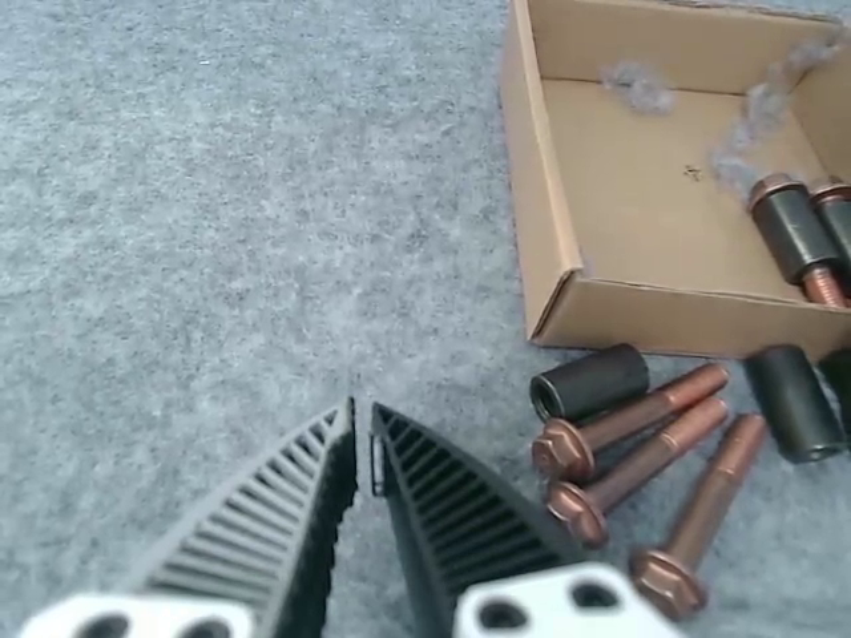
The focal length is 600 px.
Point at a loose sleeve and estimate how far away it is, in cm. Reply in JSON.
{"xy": [588, 380], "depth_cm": 16.6}
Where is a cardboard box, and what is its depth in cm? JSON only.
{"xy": [539, 200], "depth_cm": 18.3}
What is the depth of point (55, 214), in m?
0.199
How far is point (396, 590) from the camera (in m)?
0.154
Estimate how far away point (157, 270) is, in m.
0.190
